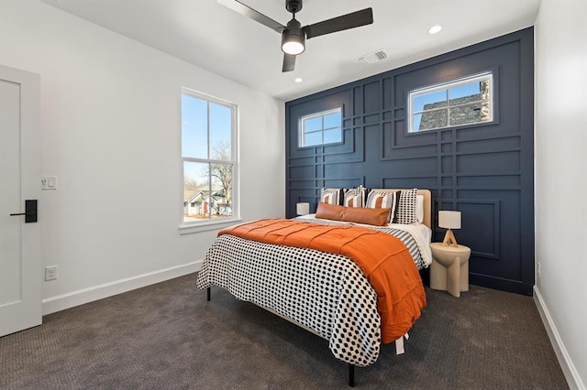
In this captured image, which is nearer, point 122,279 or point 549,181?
point 549,181

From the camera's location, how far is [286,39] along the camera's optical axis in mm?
2107

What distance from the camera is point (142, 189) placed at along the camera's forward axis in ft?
9.80

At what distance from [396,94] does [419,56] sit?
510mm

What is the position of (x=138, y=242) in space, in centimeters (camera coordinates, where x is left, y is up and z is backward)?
(180, -55, -295)

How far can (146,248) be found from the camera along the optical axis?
302cm

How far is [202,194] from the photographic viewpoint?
369cm

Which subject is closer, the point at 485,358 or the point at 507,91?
the point at 485,358

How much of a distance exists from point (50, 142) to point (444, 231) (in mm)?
4306

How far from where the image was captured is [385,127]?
3.65 meters

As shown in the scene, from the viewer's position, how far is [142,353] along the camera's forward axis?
1.74 meters

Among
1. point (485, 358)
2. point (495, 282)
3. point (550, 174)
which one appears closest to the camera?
point (485, 358)

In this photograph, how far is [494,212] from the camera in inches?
112

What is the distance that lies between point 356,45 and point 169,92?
2367 millimetres

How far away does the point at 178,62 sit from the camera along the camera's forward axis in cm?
328

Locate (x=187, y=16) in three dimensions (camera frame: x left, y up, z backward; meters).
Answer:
(1.03, 1.74, -2.47)

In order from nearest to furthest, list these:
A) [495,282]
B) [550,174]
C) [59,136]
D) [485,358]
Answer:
[485,358], [550,174], [59,136], [495,282]

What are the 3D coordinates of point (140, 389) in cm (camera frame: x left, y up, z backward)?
(86, -110, -143)

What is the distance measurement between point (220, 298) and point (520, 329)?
8.54ft

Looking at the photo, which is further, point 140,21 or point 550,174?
point 140,21

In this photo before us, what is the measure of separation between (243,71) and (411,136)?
2532 mm

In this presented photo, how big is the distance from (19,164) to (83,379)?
5.72 ft

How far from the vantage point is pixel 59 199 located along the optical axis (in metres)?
2.40
